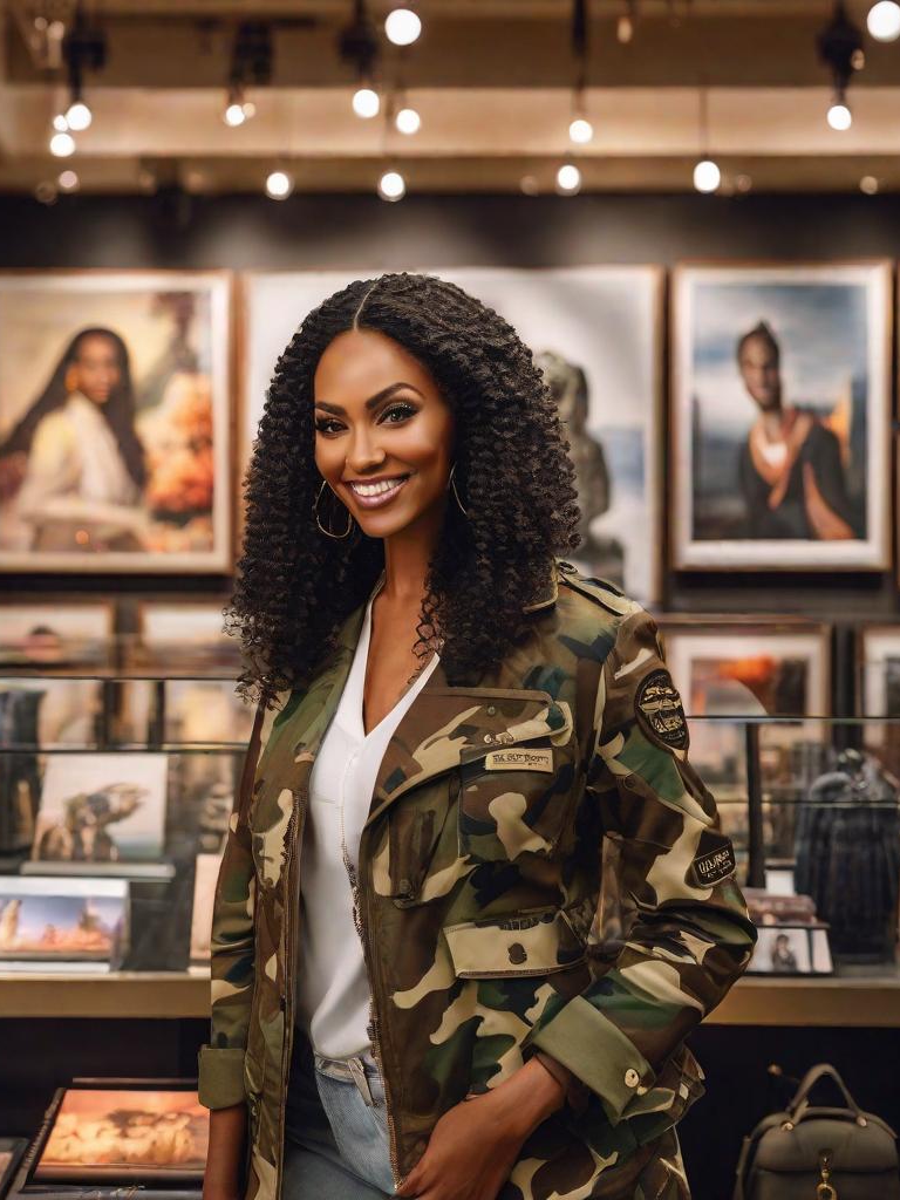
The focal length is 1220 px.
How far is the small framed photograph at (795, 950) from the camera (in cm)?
191.5
